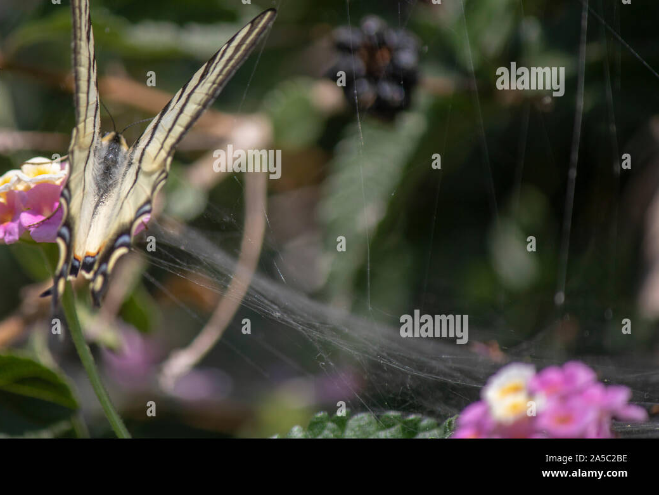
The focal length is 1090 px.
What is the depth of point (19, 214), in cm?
17.5
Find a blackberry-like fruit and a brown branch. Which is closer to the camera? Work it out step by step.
Blackberry-like fruit: pixel (376, 66), depth ≈ 22.2 cm
Brown branch: pixel (233, 289), depth ≈ 20.1 cm
Comparison: 20.1 < 22.2
Closer: brown branch
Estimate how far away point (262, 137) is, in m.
0.240
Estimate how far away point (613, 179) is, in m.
0.242
